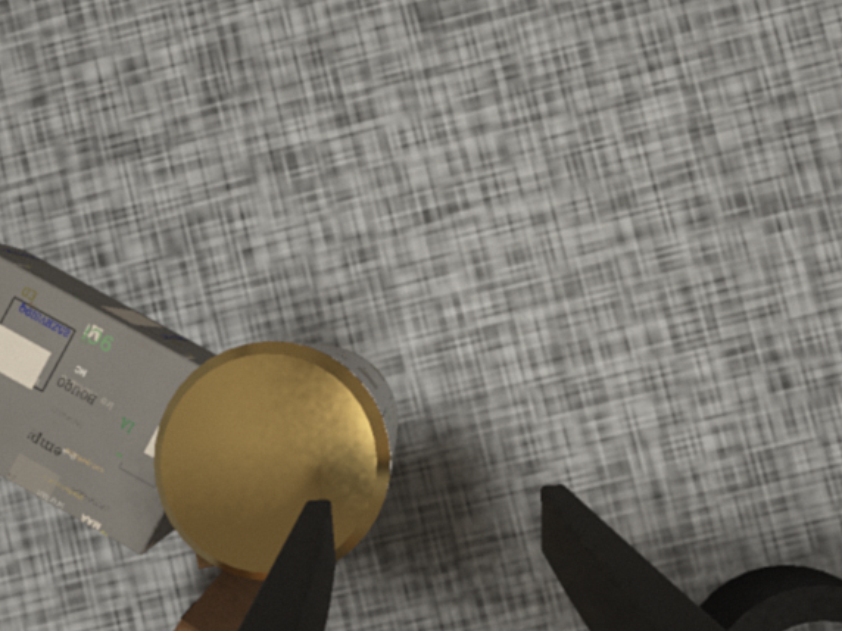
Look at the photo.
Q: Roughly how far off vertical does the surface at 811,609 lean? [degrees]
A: 90 deg.
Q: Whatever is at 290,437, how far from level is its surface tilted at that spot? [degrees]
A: 0 deg.
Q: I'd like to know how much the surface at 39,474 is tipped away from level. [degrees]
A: 0 deg.
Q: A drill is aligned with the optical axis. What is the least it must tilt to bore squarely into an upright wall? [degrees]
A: 86 deg.
